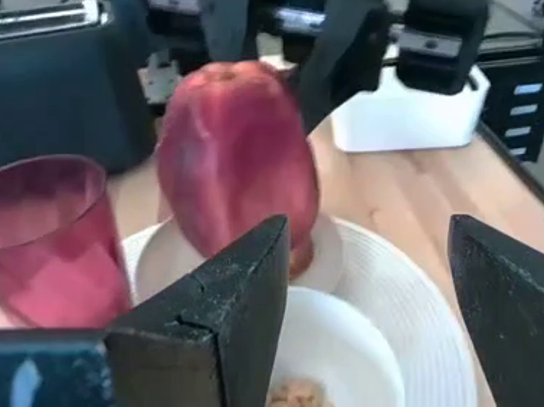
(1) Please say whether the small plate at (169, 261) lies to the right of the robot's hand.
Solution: no
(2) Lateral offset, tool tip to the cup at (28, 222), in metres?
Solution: left 0.216 metres
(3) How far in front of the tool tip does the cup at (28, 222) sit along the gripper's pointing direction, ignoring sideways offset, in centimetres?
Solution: 18.4 centimetres
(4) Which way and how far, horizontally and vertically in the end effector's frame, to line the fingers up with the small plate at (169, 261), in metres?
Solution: left 0.160 metres, then down 0.189 metres
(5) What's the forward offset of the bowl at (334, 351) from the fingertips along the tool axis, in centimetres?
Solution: 15.2 centimetres
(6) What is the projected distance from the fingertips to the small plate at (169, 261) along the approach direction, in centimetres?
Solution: 27.8 centimetres
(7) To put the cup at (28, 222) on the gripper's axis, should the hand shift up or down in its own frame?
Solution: down
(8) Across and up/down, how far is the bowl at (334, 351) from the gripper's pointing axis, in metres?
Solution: left 0.006 metres, then down 0.178 metres
